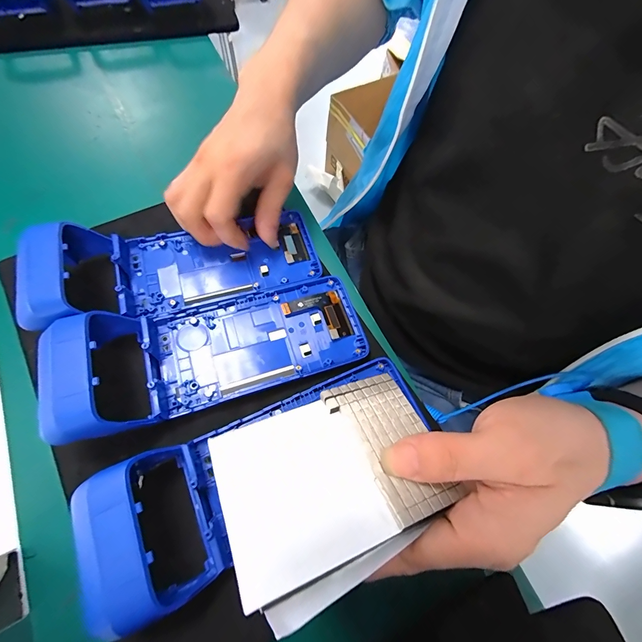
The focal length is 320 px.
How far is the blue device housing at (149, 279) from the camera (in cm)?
28.0
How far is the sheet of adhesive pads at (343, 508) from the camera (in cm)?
16.4
